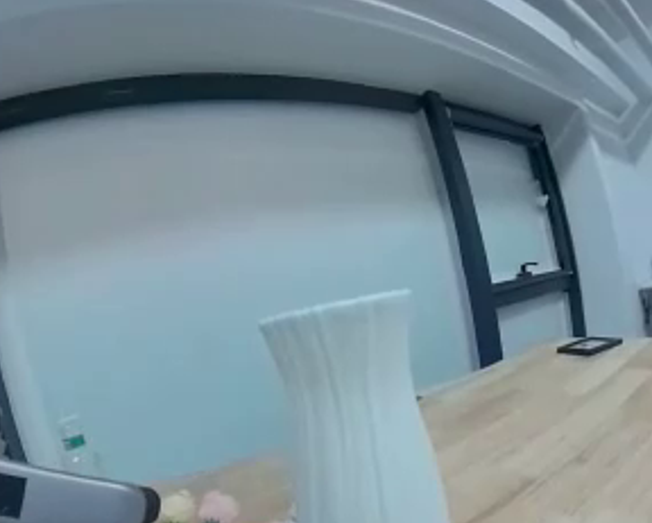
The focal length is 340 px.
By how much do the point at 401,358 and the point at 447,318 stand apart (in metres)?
1.300

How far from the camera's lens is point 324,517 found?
12.5cm

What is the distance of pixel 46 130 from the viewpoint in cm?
85.5

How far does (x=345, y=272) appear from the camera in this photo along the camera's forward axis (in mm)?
1178

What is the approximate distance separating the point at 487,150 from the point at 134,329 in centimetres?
179.9

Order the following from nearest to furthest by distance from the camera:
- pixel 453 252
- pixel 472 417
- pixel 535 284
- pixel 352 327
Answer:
pixel 352 327
pixel 472 417
pixel 453 252
pixel 535 284

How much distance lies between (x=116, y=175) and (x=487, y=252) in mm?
1519

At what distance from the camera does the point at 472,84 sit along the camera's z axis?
4.779ft

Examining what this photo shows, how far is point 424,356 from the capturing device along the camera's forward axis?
1.258 m

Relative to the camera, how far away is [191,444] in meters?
0.819

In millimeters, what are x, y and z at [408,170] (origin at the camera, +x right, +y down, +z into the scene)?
(334, -375, 1428)

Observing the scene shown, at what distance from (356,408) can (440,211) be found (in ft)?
4.703

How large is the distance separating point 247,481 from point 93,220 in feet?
2.701

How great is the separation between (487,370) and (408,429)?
815 mm

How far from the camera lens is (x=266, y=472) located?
18.49 inches

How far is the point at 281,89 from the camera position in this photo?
3.886ft

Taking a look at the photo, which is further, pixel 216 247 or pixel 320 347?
pixel 216 247

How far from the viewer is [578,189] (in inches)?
70.31

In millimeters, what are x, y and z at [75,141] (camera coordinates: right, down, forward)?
(-720, -400, 888)

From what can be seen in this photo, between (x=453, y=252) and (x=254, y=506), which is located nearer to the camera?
(x=254, y=506)

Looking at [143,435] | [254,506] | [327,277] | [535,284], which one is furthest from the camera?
[535,284]

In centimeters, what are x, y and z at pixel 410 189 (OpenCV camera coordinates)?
(33.9, -29.7, 140.9)

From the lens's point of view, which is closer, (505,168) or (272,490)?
(272,490)
